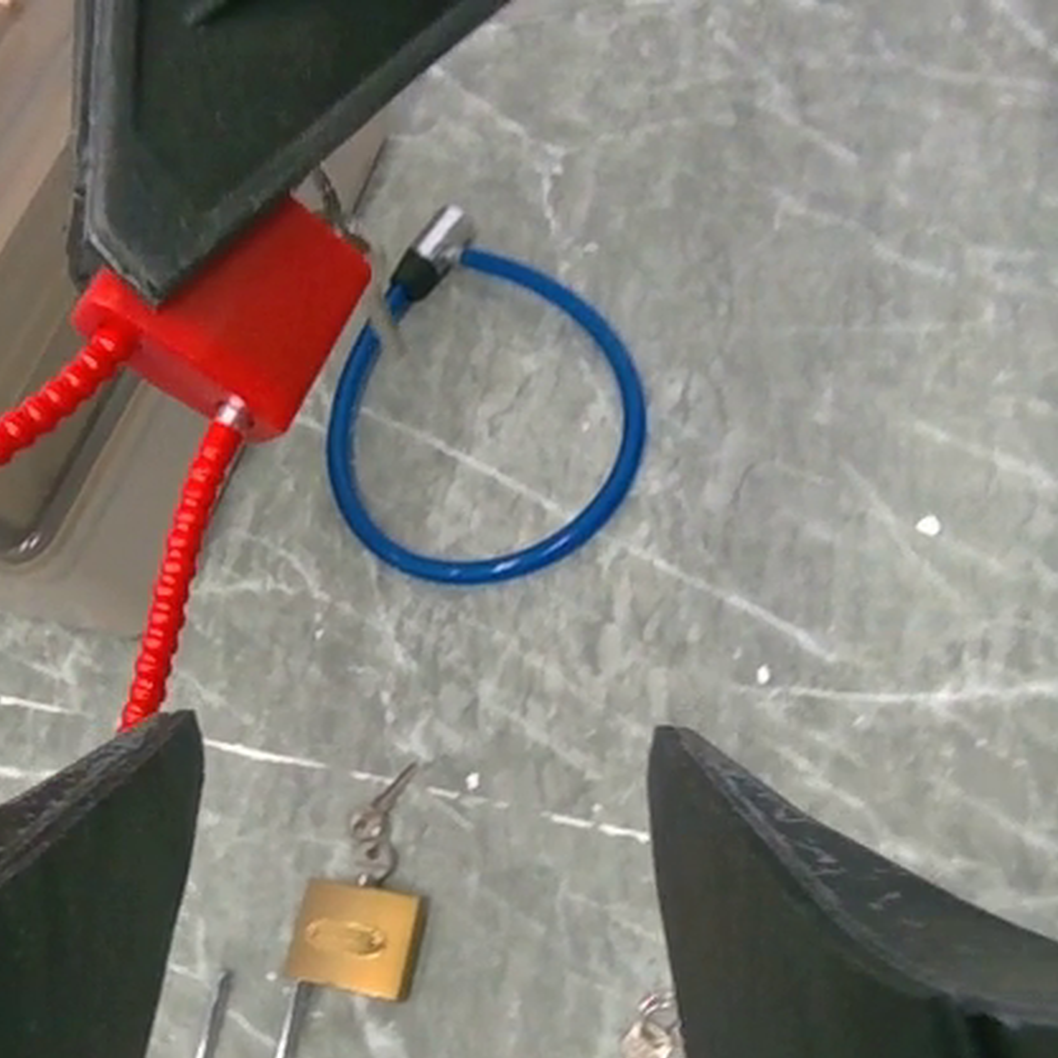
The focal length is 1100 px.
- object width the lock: 2.2 in
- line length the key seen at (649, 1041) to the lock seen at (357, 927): 5.3 in
